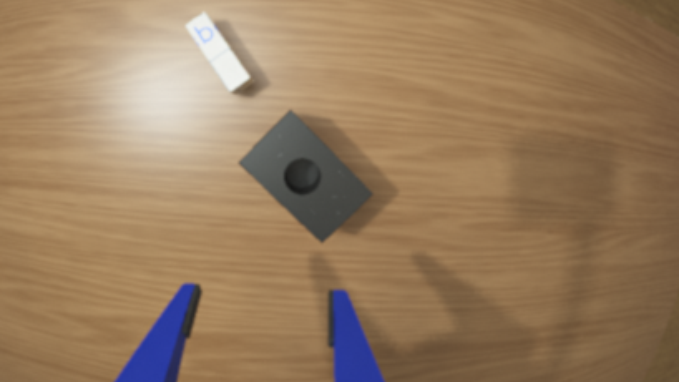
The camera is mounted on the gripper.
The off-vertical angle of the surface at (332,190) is 90°.
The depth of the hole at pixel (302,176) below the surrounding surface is 2.3 centimetres.
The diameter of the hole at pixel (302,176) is 1.9 centimetres.
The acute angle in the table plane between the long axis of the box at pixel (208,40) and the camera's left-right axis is 56°.
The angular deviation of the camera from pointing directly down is 13°.
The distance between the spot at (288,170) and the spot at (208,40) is 9.0 centimetres.
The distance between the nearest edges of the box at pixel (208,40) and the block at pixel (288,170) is 3.0 centimetres.
